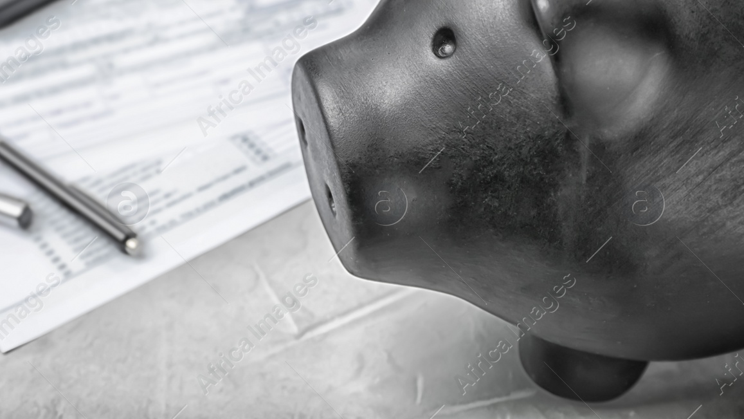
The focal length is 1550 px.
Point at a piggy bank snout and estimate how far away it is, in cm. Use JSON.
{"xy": [321, 142], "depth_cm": 46.5}
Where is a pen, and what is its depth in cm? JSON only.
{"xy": [36, 173], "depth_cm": 58.5}
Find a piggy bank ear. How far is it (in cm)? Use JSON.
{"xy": [602, 46], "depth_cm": 43.0}
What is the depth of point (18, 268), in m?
0.565
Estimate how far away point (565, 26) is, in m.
0.427
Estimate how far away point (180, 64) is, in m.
0.634
